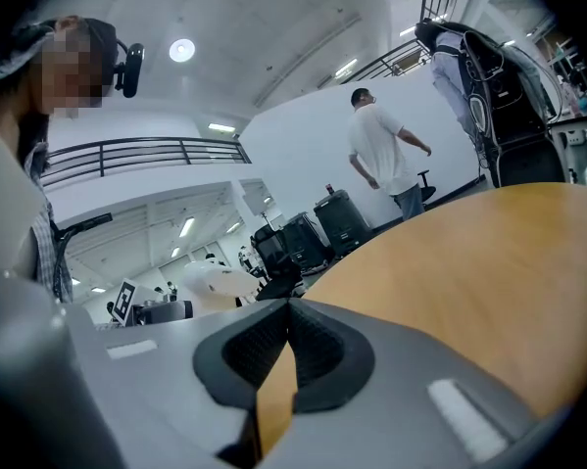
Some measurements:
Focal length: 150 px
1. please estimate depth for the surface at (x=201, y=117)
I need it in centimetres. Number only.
259.8
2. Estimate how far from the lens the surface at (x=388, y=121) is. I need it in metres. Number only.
0.785
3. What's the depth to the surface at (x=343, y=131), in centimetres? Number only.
202.1
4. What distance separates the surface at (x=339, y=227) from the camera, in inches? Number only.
82.0
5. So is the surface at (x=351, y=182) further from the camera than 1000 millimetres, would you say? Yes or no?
Yes.
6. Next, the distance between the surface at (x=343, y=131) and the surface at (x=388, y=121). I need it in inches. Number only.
59.5
